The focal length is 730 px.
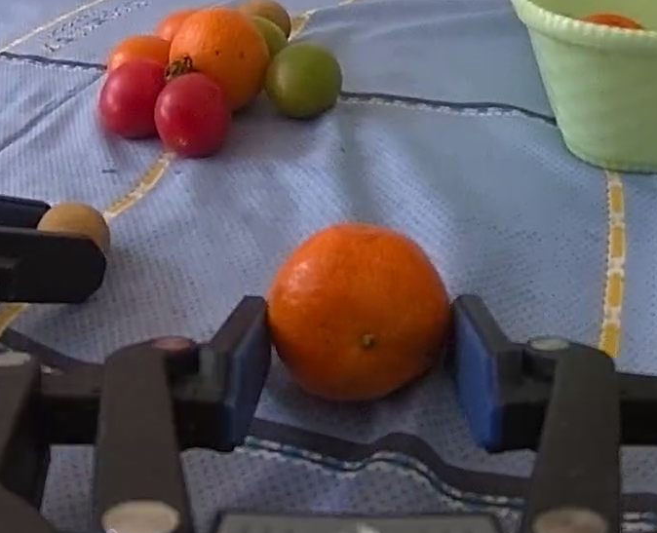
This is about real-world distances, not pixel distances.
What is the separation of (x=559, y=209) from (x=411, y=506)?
0.109 metres

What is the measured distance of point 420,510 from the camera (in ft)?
0.452

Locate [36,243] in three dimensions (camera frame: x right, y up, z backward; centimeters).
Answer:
(-7.0, 0.4, -16.5)

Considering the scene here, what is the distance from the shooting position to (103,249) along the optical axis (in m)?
0.199

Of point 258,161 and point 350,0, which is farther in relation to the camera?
point 350,0

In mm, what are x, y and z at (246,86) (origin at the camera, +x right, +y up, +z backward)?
(-31, 66, -261)

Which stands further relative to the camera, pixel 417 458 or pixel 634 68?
pixel 634 68

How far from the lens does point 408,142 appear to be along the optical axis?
24.3cm

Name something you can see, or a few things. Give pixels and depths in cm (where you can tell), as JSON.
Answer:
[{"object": "orange tangerine", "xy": [358, 311], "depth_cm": 13.3}, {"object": "orange fruit", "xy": [611, 20]}, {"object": "green fruit", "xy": [303, 81], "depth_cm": 25.5}]

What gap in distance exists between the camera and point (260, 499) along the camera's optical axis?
14.2 cm

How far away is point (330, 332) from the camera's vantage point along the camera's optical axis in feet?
0.439

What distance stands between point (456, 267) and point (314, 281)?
0.064 m

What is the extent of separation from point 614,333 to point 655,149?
76 millimetres

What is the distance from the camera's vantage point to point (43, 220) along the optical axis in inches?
7.38

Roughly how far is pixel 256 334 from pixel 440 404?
0.049 m

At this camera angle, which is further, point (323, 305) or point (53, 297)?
point (53, 297)

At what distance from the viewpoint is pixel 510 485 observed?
0.141m

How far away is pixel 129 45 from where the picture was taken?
0.890ft
